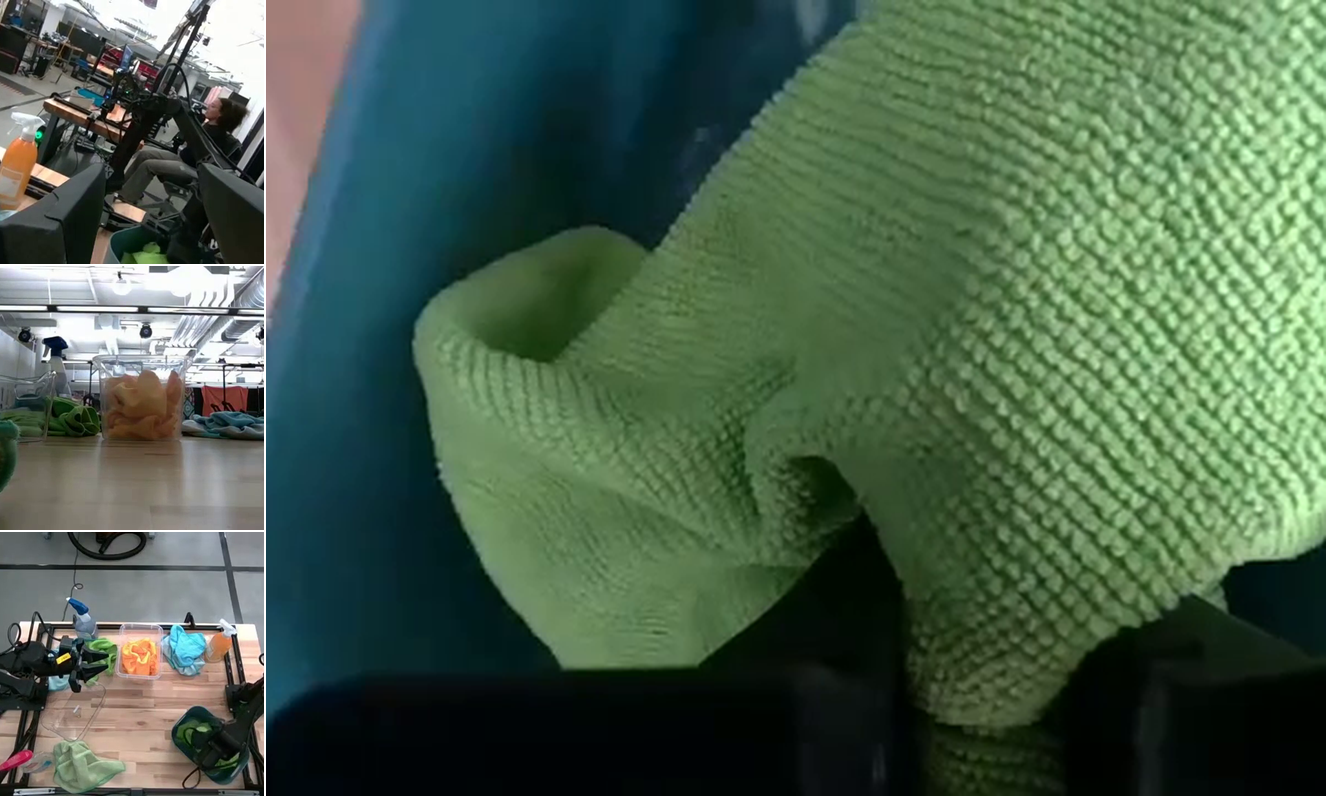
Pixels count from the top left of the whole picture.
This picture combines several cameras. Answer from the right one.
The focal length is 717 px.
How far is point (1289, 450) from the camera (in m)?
0.074
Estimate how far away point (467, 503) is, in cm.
11.2
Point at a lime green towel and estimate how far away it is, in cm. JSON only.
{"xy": [1113, 288], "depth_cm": 7.1}
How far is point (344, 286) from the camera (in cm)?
9.3
